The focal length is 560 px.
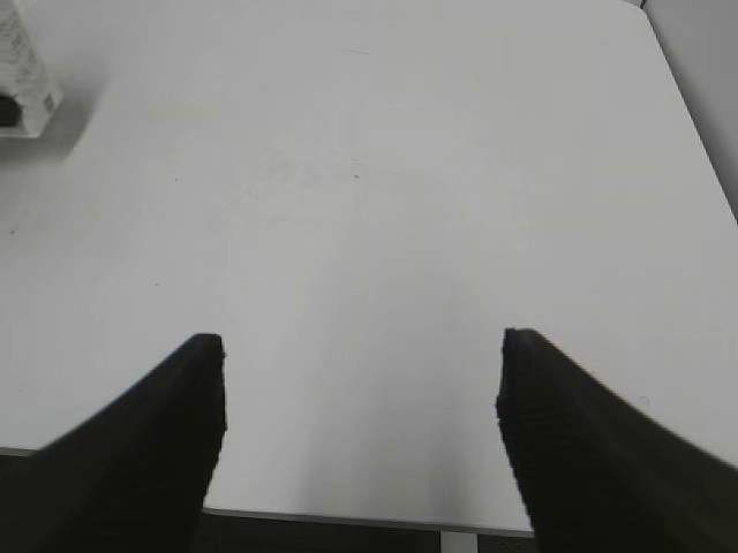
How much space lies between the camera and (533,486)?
0.105 metres

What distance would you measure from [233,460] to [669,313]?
31.4cm

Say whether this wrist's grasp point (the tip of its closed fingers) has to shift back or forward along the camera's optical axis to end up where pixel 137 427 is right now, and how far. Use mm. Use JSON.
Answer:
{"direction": "back", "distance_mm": 39}

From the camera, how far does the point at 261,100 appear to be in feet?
1.708

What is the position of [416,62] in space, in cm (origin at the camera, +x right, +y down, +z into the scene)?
(4.5, -19.4, 57.2)

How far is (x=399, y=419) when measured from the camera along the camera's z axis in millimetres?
348

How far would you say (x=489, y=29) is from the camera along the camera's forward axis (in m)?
0.617

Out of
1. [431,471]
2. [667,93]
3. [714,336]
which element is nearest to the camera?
[431,471]

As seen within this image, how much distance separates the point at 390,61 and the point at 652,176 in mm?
269

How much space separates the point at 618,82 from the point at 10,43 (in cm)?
52.5

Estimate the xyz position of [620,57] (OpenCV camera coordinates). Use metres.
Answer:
(0.262, -0.209, 0.601)

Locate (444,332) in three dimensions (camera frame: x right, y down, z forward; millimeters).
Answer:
(50, 53, 388)

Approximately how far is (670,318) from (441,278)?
165 mm

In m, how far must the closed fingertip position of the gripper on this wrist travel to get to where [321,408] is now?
0.240

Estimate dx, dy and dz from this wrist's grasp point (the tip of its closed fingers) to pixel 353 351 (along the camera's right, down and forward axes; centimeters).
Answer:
(-1.1, 3.8, 25.3)

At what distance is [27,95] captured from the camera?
392 millimetres

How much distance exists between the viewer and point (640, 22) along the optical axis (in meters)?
0.646

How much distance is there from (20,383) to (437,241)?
11.51 inches

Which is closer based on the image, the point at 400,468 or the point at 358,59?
the point at 400,468

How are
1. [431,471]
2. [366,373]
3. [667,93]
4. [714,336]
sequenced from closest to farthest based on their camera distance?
[431,471], [366,373], [714,336], [667,93]

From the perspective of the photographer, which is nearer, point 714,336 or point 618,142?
point 714,336

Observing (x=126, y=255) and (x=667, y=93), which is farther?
(x=667, y=93)

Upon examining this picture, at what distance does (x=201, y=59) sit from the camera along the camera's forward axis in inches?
21.67

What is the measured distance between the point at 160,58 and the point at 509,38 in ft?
1.172

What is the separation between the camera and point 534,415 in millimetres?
102

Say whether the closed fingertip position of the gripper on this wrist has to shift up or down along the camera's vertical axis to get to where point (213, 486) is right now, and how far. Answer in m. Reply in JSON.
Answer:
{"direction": "down", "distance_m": 0.104}

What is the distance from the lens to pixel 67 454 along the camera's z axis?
0.076m
